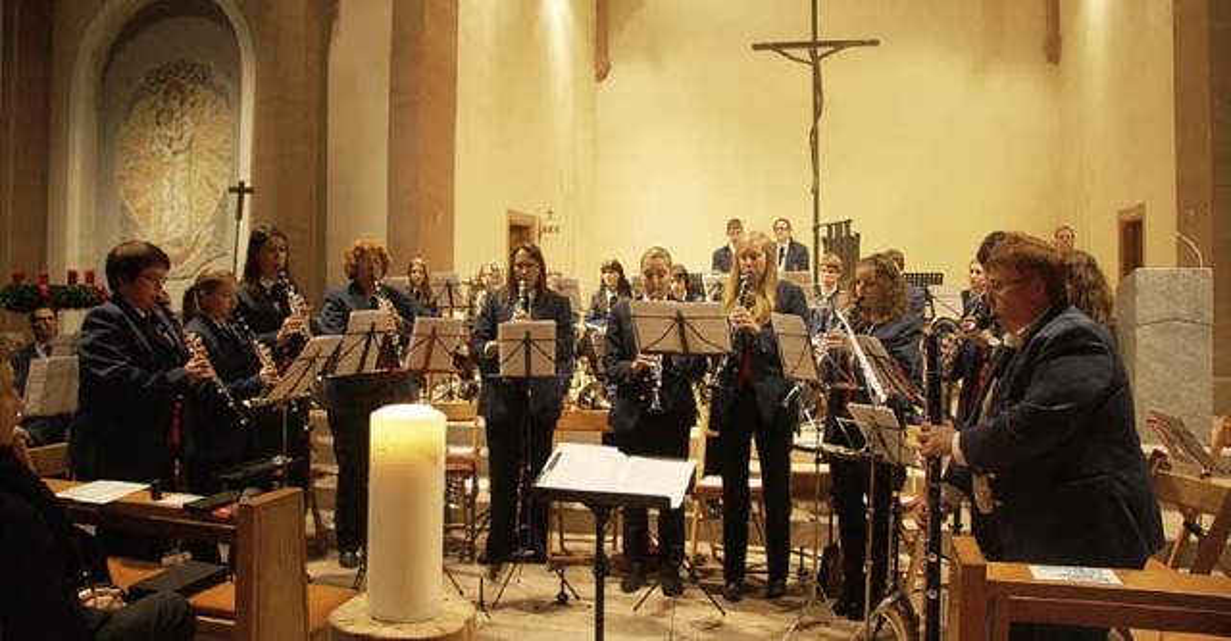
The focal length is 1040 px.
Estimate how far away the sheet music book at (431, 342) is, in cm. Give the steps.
Edge pixels: (408, 344), (465, 344)
Actual size ≈ 30.3 cm
Size in pixels = 465 - 408 = 57 px
Distance = focal length × actual size / size in pixels = 1040 × 30.3 / 57 = 552.8 cm
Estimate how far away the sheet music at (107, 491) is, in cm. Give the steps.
Edge pixels: (57, 492), (141, 491)
Actual size ≈ 27.5 cm
Size in pixels = √((141 - 57)² + (492 - 491)²) = 84 px
Distance = focal length × actual size / size in pixels = 1040 × 27.5 / 84 = 340.5 cm
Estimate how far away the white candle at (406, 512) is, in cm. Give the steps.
Edge pixels: (407, 404), (404, 623)
Actual size ≈ 37.3 cm
Size in pixels = √((407 - 404)² + (623 - 404)²) = 219 px
Distance = focal length × actual size / size in pixels = 1040 × 37.3 / 219 = 177.1 cm
